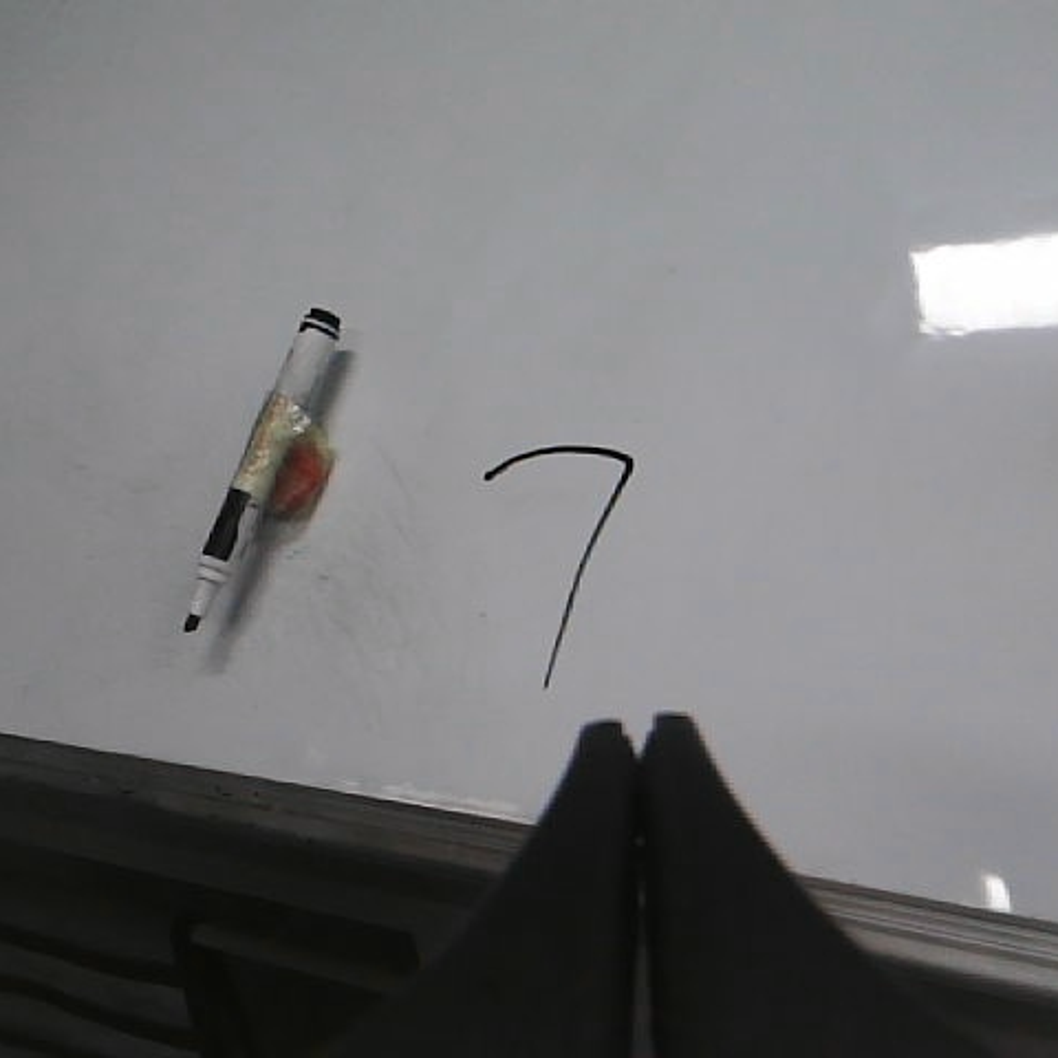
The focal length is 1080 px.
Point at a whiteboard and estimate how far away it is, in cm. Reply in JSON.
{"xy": [984, 596], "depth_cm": 32.0}
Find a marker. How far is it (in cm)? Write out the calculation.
Position in the image: (283, 419)
Opposite edges: (187, 632), (335, 316)
Span in pixels = √((335 − 187)² + (632 − 316)²) = 349 px
Real span ≈ 13.7 cm
Depth = focal length × real span ÷ span in pixels = 1080 × 13.7 ÷ 349 = 42.4 cm
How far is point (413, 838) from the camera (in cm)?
36.7
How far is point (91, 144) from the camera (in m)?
0.575
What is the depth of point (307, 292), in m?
0.477
